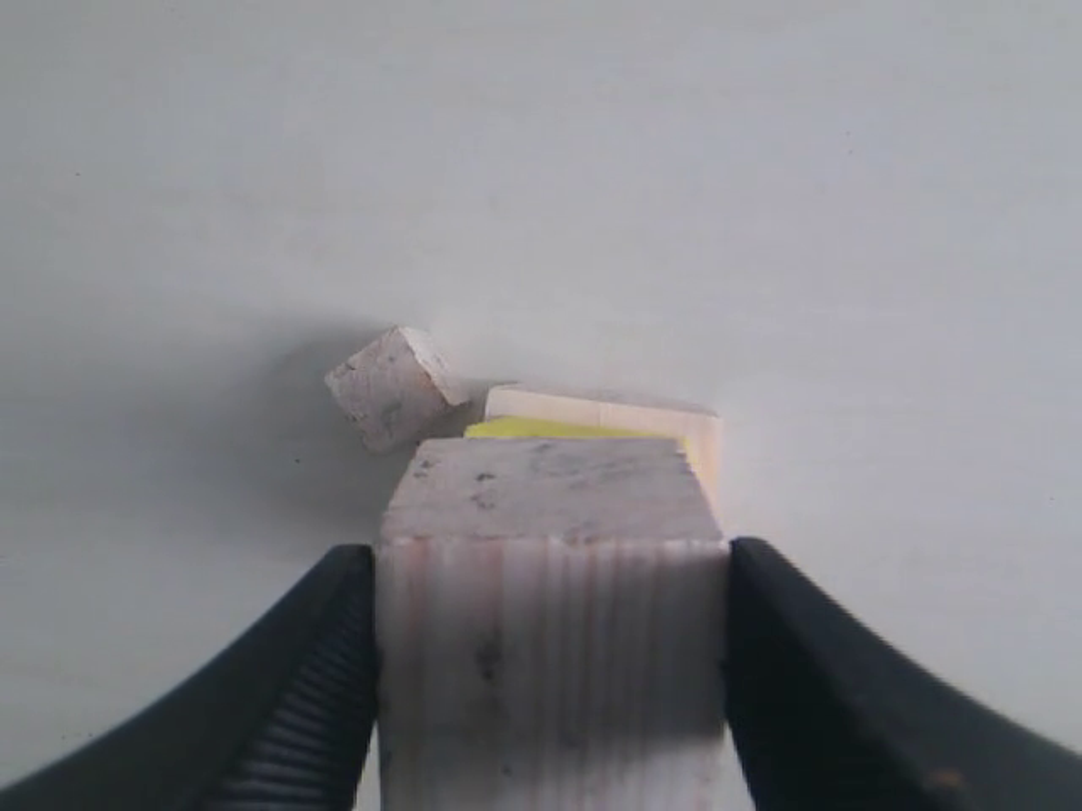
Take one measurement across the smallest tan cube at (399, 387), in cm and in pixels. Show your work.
Physical size: about 4.4 cm
Edges: (354, 421), (440, 358)
Size in the image = sqrt((440 - 354)^2 + (421 - 358)^2) = 107 px
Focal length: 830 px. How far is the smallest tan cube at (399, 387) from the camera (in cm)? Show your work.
Depth = focal length * physical size / size in the image = 830 * 4.4 / 107 = 34.1 cm
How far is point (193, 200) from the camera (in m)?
0.396
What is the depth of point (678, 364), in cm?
35.1
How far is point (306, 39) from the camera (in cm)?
38.4
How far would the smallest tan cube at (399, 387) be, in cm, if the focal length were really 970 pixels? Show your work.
Depth = focal length * physical size / size in the image = 970 * 4.4 / 107 = 39.9 cm
